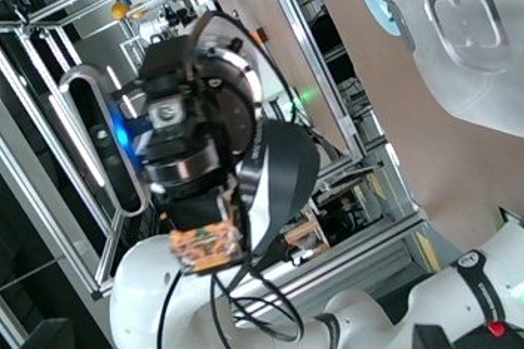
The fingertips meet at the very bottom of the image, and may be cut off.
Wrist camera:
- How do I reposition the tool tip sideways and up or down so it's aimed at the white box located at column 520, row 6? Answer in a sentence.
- Translate 18.4 cm right and 11.7 cm up.
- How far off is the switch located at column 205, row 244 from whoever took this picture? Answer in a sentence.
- The depth is 49.9 cm.
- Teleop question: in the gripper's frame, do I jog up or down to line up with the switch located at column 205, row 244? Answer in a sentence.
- It's down.
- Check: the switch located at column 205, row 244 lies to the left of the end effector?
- yes
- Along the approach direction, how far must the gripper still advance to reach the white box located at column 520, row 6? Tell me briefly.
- Something like 26.7 cm.
